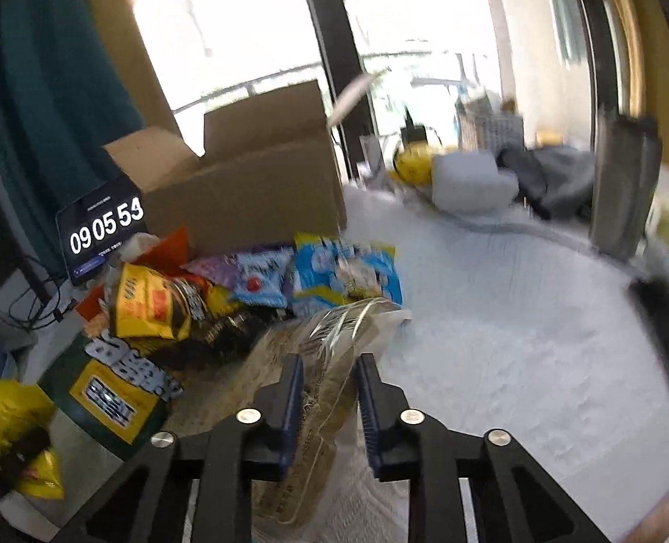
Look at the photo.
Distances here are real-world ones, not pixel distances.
Please estimate how far point (554, 327) lies from point (330, 72).

0.567 m

Which of these two is further from the camera: point (364, 318), point (511, 341)?

point (511, 341)

What is the depth value of point (181, 167)?

0.456 m

Does the camera see point (178, 156) from a shorter distance than point (266, 69)?

yes

